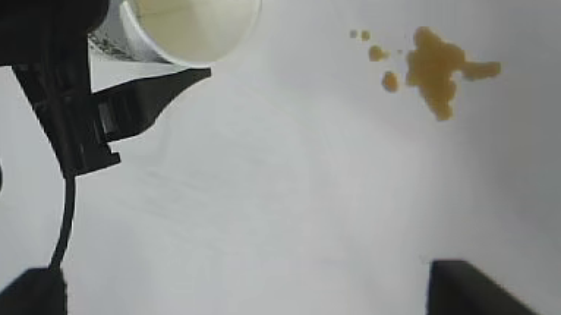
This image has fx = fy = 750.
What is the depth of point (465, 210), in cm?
30.6
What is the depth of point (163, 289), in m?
0.439
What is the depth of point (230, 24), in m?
0.370
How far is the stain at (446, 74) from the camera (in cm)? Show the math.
Actual size ≈ 2.8 cm
Endpoints: (430, 108), (460, 48)
Apparent size = √((460 - 430)² + (108 - 48)²) = 67 px
Depth = focal length × actual size / apparent size = 750 × 2.8 / 67 = 31.3 cm
